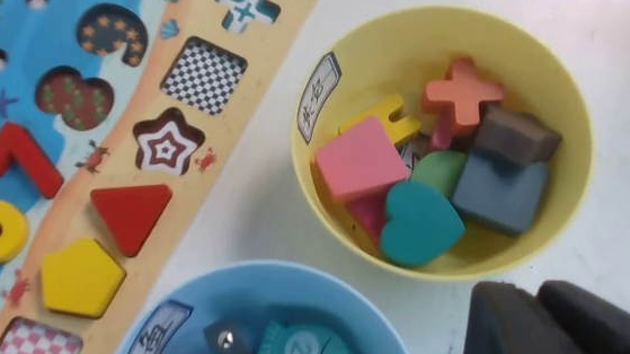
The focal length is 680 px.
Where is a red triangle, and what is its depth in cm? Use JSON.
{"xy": [130, 217], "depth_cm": 31.0}
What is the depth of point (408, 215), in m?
0.285
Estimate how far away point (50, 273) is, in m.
0.300
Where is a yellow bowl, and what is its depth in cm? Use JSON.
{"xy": [557, 82], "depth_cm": 27.4}
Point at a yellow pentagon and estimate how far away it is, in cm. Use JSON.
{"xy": [80, 277], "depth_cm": 29.9}
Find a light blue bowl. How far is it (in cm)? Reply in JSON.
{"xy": [191, 290], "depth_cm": 25.8}
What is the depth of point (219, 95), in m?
0.332
